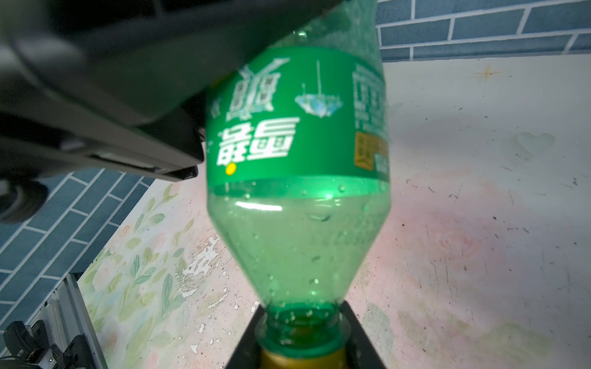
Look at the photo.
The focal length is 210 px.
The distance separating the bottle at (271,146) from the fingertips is 7.6 cm.
